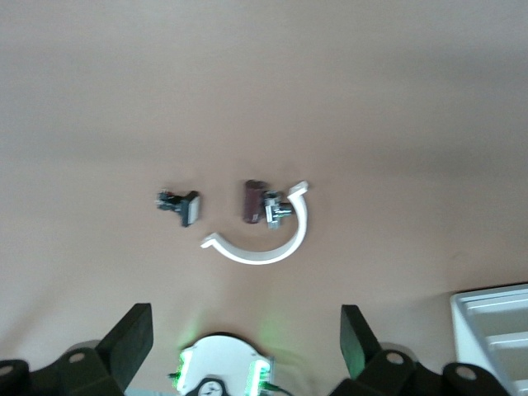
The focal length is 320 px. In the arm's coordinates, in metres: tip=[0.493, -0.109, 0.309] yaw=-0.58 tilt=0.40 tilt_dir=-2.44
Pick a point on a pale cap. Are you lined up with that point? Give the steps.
Pale cap: pixel (183, 205)
Where the gripper would land: (285, 143)
Offset right in the picture ≈ -0.150 m
Offset up in the picture ≈ -0.091 m
Picture right, in the arm's axes = (cos(yaw), sin(yaw)) = (cos(-0.58), sin(-0.58)) = (0.836, -0.548)
Picture up, in the arm's axes = (-sin(yaw), cos(yaw)) = (0.548, 0.836)
Move = offset right × picture right + offset up × picture up = -0.150 × (0.836, -0.548) + (-0.091) × (0.548, 0.836) = (-0.175, 0.006) m
New position = tip + move = (0.493, -0.109) + (-0.175, 0.006) = (0.318, -0.103) m
Distance to move = √((-0.175)² + 0.006²) = 0.175 m
Lined up (within 0.02 m)? 0.175 ≥ 0.02, so no
